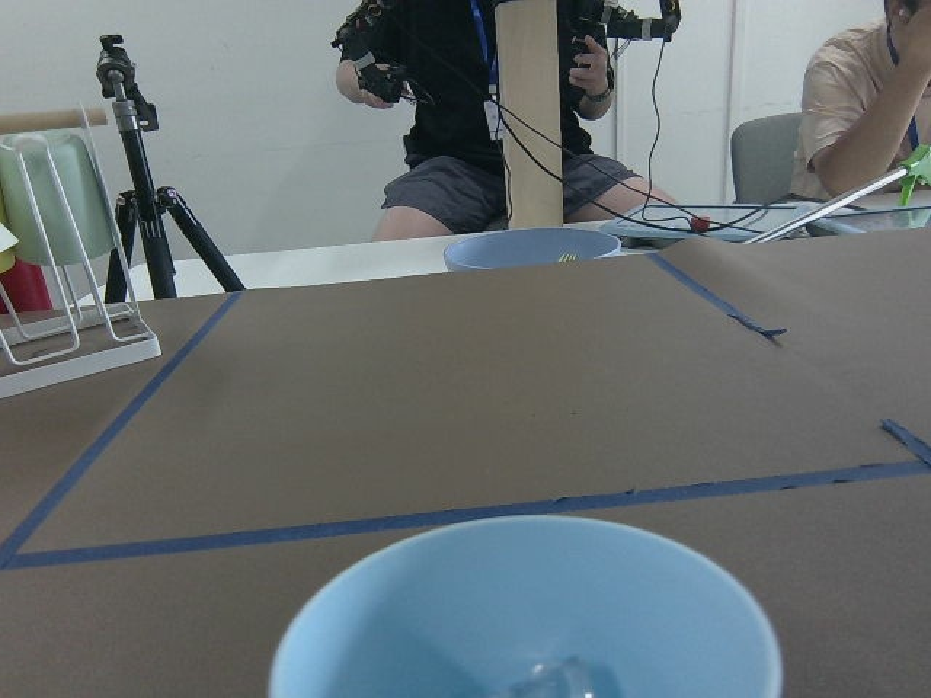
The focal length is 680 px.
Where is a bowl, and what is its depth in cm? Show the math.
Pixel: (528, 246)
Endpoints: (443, 254), (616, 238)
Apparent size = √((616 - 443)² + (254 - 238)²) = 174 px
True size ≈ 19.7 cm
Depth = focal length × true size / apparent size = 680 × 19.7 / 174 = 77.0 cm
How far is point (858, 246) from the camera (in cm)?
62.2
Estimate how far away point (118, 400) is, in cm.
42.9
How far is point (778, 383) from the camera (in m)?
0.38
